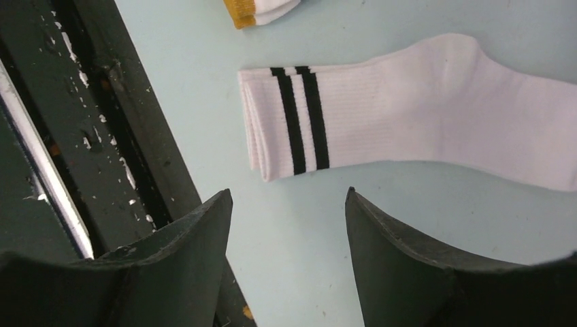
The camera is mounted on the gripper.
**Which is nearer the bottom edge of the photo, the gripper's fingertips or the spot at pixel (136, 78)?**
the gripper's fingertips

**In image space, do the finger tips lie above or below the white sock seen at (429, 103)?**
below

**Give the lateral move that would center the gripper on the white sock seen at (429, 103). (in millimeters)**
105 mm to the right

